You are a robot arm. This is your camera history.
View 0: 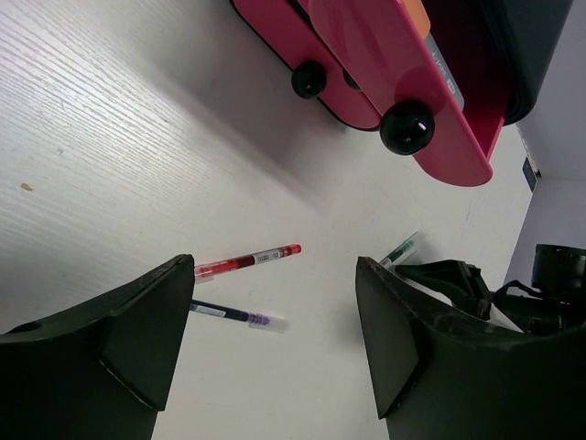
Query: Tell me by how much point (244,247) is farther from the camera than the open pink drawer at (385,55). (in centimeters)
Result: 15.3 centimetres
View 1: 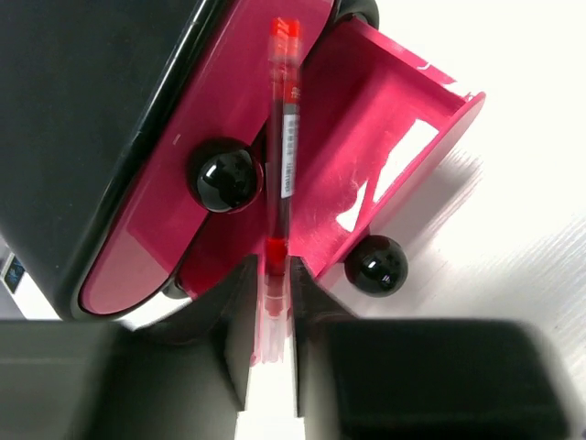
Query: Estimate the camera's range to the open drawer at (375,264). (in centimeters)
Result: 16.8 centimetres
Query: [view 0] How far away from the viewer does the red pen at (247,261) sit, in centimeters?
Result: 33.3 centimetres
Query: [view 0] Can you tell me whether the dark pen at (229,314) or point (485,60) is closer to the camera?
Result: point (485,60)
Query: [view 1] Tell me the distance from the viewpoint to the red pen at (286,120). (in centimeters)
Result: 11.5 centimetres
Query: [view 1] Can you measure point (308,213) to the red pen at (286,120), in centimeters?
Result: 8.9 centimetres
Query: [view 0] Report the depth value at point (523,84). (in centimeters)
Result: 23.2 centimetres
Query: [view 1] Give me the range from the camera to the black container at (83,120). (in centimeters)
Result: 13.0 centimetres
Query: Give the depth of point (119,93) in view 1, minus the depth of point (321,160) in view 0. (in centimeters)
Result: -25.6 centimetres
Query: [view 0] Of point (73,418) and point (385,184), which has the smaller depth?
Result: point (73,418)
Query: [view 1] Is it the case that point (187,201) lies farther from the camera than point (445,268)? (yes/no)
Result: no
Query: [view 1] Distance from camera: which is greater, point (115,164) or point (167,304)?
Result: point (167,304)
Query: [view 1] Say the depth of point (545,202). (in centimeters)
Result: 22.2 centimetres
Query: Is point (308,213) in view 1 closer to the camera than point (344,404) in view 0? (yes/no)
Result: yes
